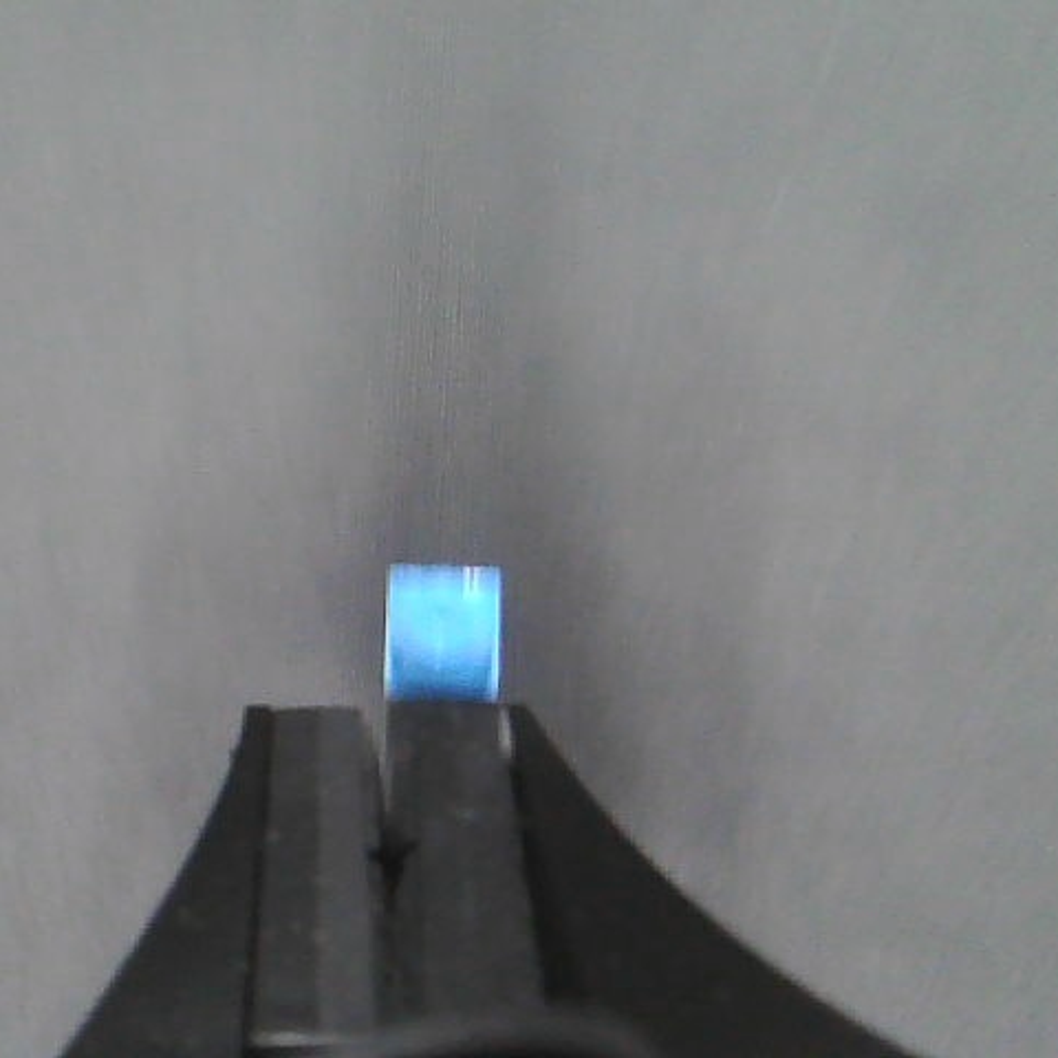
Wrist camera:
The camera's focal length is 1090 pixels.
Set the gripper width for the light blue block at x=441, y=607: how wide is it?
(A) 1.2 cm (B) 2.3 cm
A
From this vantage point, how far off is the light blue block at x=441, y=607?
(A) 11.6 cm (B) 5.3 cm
A
